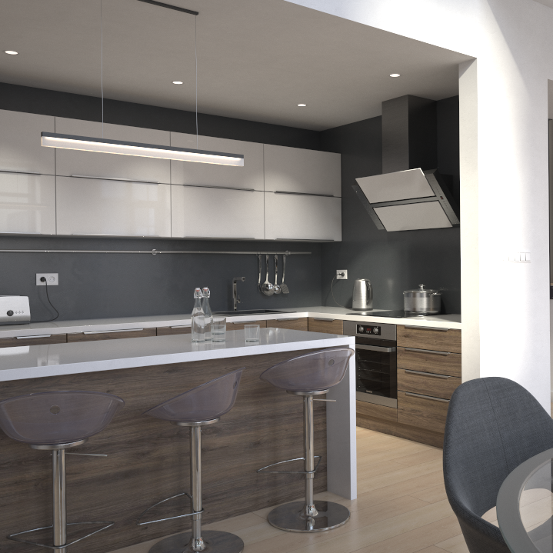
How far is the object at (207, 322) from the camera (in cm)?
336.2
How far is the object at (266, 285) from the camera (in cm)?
603.7
